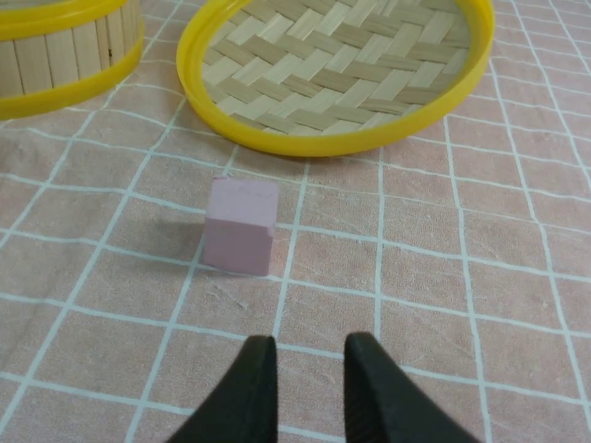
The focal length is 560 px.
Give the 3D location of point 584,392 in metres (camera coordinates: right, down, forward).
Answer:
(0.132, 0.078, 0.257)

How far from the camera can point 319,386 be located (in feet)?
0.794

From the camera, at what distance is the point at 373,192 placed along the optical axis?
34.6 cm

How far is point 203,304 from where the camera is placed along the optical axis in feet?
0.876

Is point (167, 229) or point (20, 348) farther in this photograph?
point (167, 229)

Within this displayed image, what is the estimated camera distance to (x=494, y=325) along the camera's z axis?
0.918ft

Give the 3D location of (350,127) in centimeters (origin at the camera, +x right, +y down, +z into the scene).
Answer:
(3.5, -6.0, 36.0)

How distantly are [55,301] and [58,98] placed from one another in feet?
0.550

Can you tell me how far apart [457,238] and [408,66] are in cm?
13.8

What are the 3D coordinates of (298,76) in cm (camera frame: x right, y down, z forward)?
(0.2, -10.8, 41.8)

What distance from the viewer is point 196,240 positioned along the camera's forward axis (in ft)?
0.975

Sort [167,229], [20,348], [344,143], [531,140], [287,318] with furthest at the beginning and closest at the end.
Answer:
[531,140] > [344,143] > [167,229] > [287,318] > [20,348]

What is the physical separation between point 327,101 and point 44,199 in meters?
0.196

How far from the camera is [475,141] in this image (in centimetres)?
40.5

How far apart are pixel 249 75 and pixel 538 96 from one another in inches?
9.47

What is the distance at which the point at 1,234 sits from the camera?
284 millimetres

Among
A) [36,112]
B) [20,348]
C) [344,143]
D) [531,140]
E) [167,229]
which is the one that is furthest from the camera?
[531,140]

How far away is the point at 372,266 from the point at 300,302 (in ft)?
0.161

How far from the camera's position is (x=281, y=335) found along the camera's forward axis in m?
0.259

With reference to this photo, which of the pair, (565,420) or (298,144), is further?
(298,144)

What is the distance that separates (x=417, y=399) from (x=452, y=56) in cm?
33.4

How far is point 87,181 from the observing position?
0.321m

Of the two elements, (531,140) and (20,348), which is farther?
(531,140)
